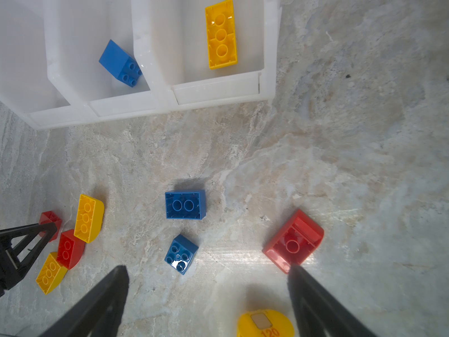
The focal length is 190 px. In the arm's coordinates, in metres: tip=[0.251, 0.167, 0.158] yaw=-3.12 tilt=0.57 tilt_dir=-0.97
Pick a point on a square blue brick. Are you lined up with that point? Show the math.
Square blue brick: at (181, 254)
Where the gripper would land: (245, 212)
Gap right in the image ≈ -0.078 m
Gap up in the image ≈ -0.051 m
Image right, in the arm's axes = (cos(yaw), sin(yaw)) = (cos(-3.12), sin(-3.12)) = (-1.000, -0.022)
Image up, in the arm's axes = (-sin(yaw), cos(yaw)) = (0.022, -1.000)
Move = gap right × image right + gap up × image up = -0.078 × (-1.000, -0.022) + (-0.051) × (0.022, -1.000) = (0.077, 0.053) m
Target = tip + move = (0.251, 0.167) + (0.077, 0.053) = (0.328, 0.220) m
Distance to move = √(0.077² + 0.053²) = 0.093 m
Lined up (within 0.02 m)? 0.093 ≥ 0.02, so no
